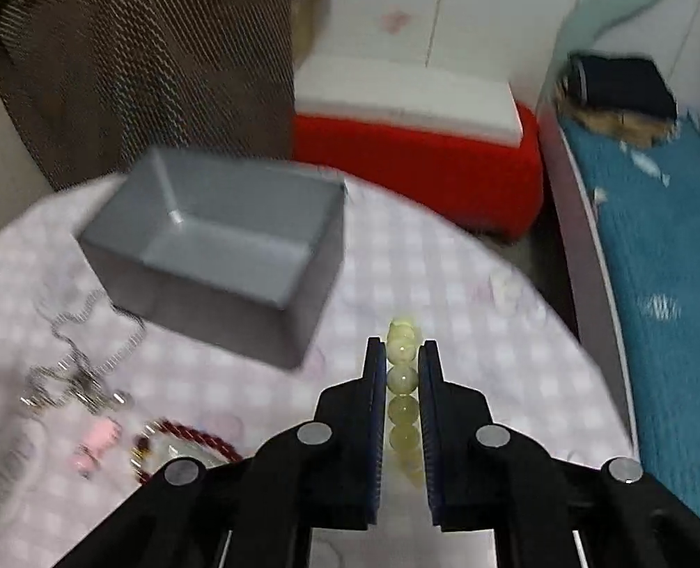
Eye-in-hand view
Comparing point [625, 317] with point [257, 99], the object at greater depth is point [257, 99].
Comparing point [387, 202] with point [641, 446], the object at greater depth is point [641, 446].
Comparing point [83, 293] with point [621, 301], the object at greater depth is point [621, 301].
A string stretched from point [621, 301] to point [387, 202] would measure 54.3 centimeters.
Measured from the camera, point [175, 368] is 24.3 centimeters away.
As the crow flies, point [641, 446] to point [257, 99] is 95.8 centimeters.
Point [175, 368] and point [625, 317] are 67.7 centimeters apart.
